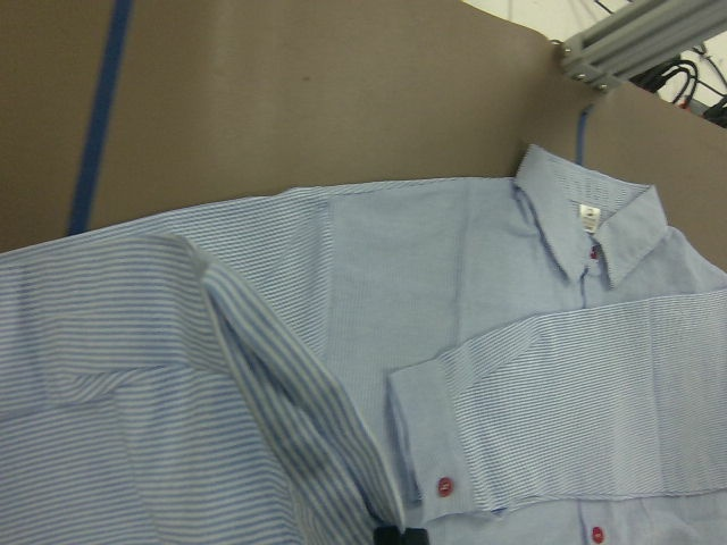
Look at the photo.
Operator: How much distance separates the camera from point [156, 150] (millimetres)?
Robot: Approximately 309 millimetres.
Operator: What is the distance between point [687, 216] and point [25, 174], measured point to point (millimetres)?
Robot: Approximately 603 millimetres.
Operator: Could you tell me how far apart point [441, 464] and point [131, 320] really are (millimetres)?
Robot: Approximately 220 millimetres.
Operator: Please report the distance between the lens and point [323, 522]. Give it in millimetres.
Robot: Approximately 199 millimetres.
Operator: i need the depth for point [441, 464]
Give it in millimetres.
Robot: Approximately 360 millimetres.
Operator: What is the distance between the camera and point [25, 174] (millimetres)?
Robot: Approximately 275 millimetres.
